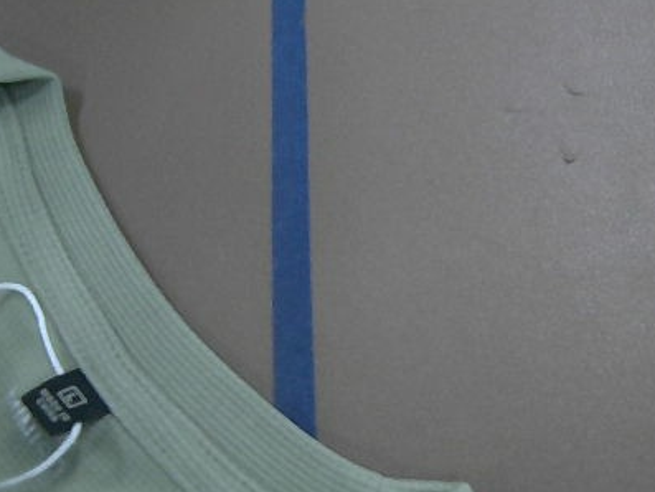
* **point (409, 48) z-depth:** 222 mm.
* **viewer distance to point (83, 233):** 210 mm.
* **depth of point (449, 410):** 176 mm.
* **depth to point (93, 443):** 185 mm.
